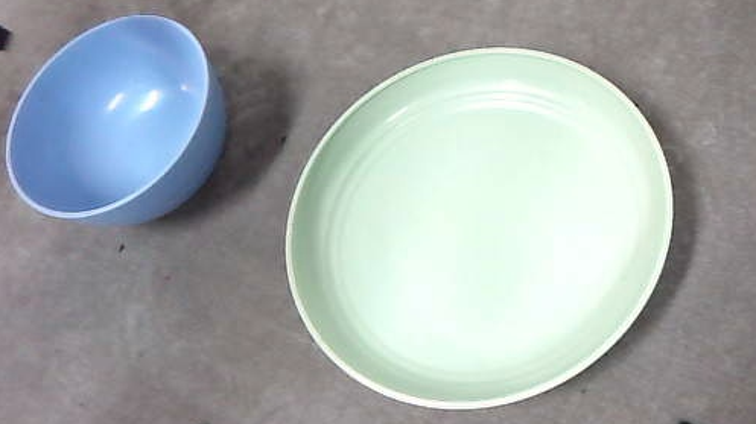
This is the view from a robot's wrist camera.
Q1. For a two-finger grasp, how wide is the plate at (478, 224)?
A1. 20.0 centimeters

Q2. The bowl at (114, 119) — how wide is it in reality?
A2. 13.2 centimeters

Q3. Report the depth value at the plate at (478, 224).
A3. 36.9 centimeters

